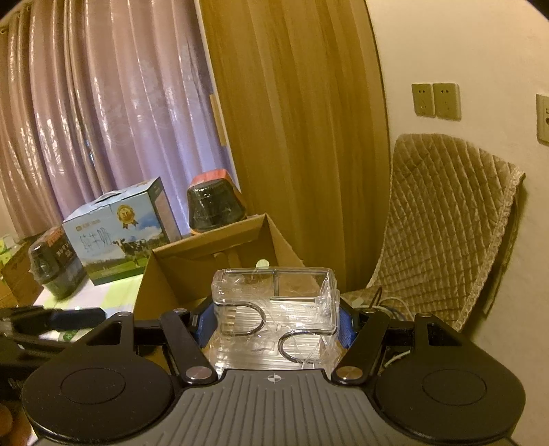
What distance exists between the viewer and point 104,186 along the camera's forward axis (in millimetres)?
1298

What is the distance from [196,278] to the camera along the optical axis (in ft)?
1.474

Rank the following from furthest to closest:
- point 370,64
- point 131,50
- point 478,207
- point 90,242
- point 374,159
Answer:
1. point 131,50
2. point 374,159
3. point 370,64
4. point 90,242
5. point 478,207

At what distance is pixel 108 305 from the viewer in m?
0.501

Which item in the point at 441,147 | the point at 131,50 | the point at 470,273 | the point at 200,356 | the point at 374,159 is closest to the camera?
the point at 200,356

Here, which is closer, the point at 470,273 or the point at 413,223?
the point at 470,273

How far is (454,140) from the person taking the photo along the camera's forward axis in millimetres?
437

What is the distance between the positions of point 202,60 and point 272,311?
4.930 feet

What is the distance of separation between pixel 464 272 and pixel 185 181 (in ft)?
4.656

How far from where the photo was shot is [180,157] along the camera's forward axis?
1.371 metres

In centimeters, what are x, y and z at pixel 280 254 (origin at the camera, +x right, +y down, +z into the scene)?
(1.2, 2.8, 41.1)

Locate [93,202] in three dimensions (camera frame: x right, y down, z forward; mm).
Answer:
(-474, -89, 556)

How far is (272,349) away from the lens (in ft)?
0.381

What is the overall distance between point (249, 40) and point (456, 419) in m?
0.764

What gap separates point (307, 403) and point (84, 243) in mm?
679

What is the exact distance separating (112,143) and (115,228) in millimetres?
1058

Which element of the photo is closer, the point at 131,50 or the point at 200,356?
the point at 200,356

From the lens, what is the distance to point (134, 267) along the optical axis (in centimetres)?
58.1

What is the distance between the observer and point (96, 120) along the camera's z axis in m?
1.158

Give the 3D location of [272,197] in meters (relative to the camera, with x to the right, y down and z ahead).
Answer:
(-0.003, -0.116, 0.755)

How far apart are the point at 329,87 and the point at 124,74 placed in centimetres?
123.4

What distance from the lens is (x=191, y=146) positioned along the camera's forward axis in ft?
4.409

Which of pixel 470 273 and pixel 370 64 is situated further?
pixel 370 64
